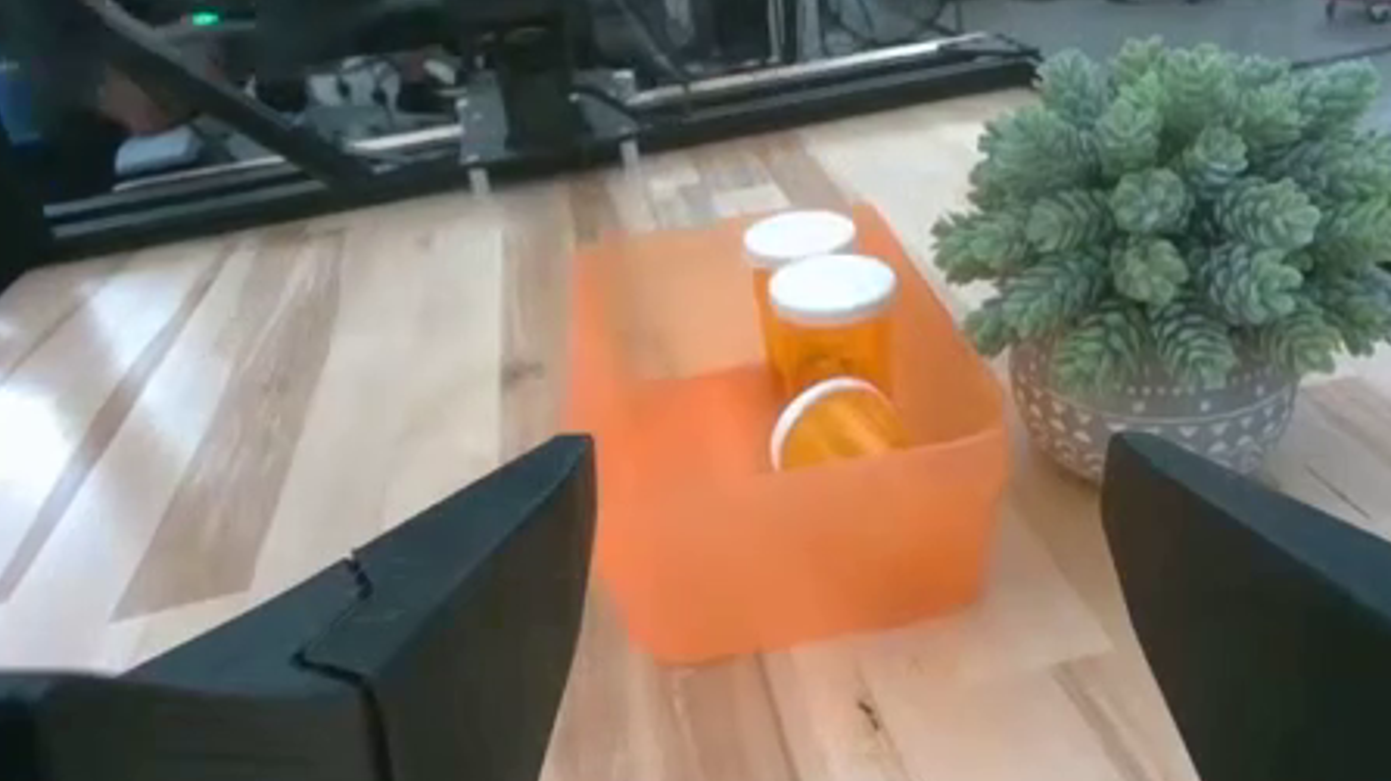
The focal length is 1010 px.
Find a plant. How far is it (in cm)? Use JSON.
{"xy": [1199, 210], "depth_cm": 29.1}
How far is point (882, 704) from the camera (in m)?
0.280
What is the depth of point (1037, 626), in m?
0.298
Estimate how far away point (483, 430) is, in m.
0.432
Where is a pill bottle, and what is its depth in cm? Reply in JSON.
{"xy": [832, 290], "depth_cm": 35.1}
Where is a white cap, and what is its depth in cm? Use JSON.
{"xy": [798, 234], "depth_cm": 39.6}
